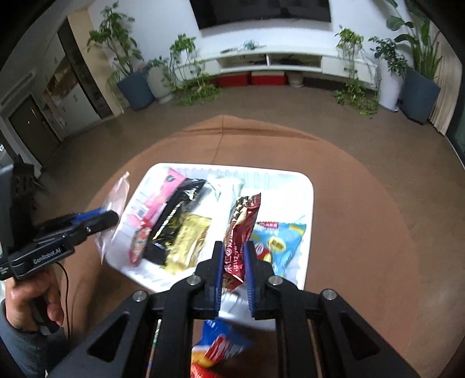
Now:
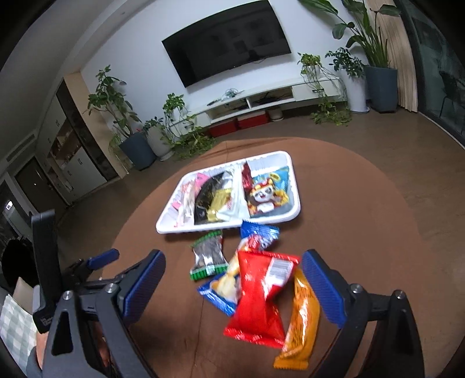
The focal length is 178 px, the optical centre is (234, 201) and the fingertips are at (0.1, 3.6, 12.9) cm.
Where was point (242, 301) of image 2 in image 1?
out of view
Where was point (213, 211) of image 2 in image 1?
[174, 256]
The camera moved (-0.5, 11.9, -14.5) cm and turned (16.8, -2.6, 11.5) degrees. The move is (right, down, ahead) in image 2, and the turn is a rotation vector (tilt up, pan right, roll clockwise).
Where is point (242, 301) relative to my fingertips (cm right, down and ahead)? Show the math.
Same point in image 1: out of view, so can't triangulate
Depth by eye ≈ 16.8 cm
Right of the camera ≈ 0.9 cm
Down from the camera ≈ 10.7 cm
Offset = (right, down, depth) − fingertips = (0.9, 10.7, 16.8) − (0.1, 3.6, 12.9) = (0.8, 7.1, 3.9) cm
Would closing now pinch that exact spot? no
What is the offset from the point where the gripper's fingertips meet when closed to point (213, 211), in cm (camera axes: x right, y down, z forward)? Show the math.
Same point in image 1: (174, 256)
Lens distortion: small
With the camera's turn undone = (174, 256) rotated by (-16.8, 2.6, -11.5) degrees = (194, 332)
Disparity in y = 332 − 211 = 121 px
Pixels from centre = 332 − 201 = 131 px
Depth = (focal length × move down − pixels from centre × move ahead) / disparity = (178 × 11.9 − 131 × (-14.5)) / 121 = (2118.2 − (-1899.5)) / 121 = 4017.7 / 121 = 33.2 cm
Right of the camera ≈ -4.0 cm
Down from the camera ≈ 2.0 cm
Offset = (right, down, depth) − fingertips = (-4.0, 2.0, 33.2) − (0.1, 3.6, 12.9) = (-4.1, -1.6, 20.3) cm
Would closing now pinch that exact spot? no
